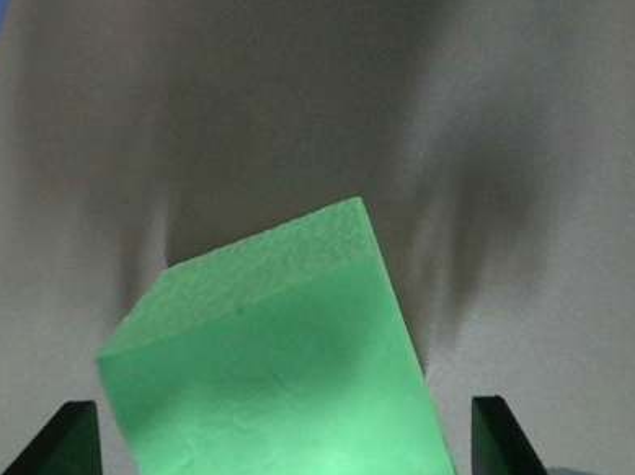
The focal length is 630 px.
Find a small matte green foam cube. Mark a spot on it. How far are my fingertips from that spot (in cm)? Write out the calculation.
Where the fingertips would meet: pixel (287, 410), depth ≈ 16.4 cm
Small matte green foam cube: pixel (265, 386), depth ≈ 11.9 cm
Ahead = object depth - fingertip depth = 11.9 - 16.4 = -4.5 cm
Right of the fingertips ≈ -0.1 cm
Down from the fingertips ≈ -2.1 cm
Total distance = √(ahead² + right² + down²) = √((-4.5)² + (-0.1)² + (-2.1)²) = 5.0 cm
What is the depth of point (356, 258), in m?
0.12
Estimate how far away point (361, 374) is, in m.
0.12
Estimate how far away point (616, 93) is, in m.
0.17
